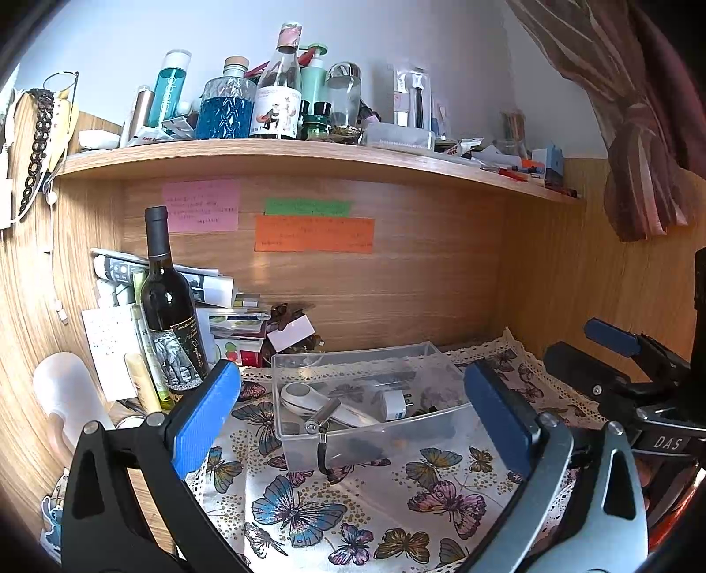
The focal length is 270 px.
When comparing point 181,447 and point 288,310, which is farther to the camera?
point 288,310

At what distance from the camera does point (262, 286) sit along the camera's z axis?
45.3 cm

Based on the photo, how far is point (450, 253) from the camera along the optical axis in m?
0.525

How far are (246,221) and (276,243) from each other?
6.4cm

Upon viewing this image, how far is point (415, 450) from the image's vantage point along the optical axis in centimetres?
29.2

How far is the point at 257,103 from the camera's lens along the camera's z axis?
21.5 cm

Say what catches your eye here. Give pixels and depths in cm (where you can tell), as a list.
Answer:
- butterfly cloth (309, 520)
- clear plastic bin (424, 423)
- black strap (322, 454): 22.7 cm
- dark wine bottle (170, 309): 24.6 cm
- white plug adapter (393, 406): 33.9 cm

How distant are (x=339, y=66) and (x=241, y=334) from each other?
1.306 ft

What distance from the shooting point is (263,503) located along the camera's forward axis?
0.201m

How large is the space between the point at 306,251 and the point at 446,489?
16.19 inches

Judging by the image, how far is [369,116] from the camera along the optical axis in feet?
1.077

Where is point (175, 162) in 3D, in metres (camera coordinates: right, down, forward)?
(-0.185, -0.127, 0.215)

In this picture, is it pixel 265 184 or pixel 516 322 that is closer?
pixel 265 184

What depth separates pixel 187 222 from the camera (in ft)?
1.260

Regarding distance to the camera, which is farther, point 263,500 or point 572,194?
point 572,194

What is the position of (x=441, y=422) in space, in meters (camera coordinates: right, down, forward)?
(0.103, 0.162, 0.280)

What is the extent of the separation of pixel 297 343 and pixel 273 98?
358 millimetres

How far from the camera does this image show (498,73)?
0.435m
